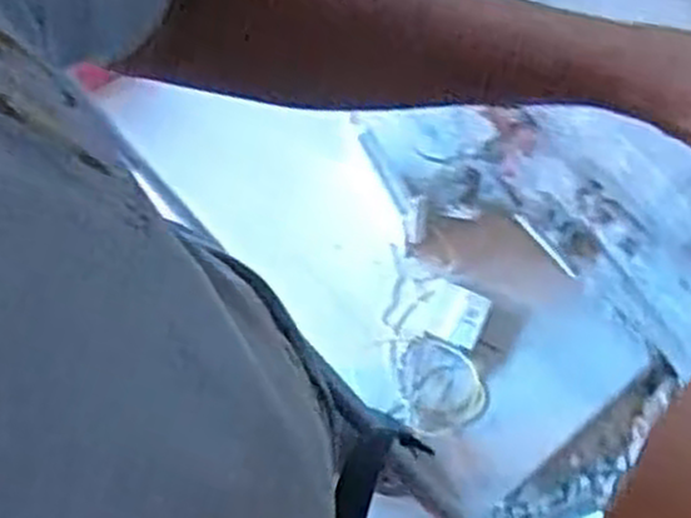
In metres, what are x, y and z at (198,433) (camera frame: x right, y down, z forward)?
(-0.053, 0.063, 0.345)

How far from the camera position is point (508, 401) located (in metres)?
1.448

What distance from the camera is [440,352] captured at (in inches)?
57.42

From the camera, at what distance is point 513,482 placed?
1.426 m

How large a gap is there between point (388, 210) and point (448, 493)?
43.1cm

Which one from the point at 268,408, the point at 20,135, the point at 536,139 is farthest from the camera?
the point at 536,139

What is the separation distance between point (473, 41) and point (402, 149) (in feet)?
3.106

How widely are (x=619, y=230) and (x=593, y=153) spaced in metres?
0.169

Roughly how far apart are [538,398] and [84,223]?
4.042 feet

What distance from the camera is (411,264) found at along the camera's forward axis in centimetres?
147.4

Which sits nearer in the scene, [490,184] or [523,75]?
[523,75]

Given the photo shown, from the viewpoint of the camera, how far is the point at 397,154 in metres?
1.411

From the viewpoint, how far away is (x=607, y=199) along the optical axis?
1.201 meters

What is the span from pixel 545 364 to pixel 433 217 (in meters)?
0.286

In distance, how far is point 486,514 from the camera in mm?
1402

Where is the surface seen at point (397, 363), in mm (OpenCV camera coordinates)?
(80, 160, 1455)

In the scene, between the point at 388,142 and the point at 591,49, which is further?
the point at 388,142

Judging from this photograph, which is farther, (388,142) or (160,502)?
(388,142)

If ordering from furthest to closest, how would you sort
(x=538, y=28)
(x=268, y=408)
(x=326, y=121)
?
(x=326, y=121), (x=538, y=28), (x=268, y=408)

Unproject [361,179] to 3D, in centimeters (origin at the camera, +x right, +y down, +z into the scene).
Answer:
(2.4, -12.0, 143.6)

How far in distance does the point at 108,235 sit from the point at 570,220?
105.9 cm

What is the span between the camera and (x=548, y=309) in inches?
57.11

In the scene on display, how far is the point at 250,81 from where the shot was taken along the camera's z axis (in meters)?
0.496
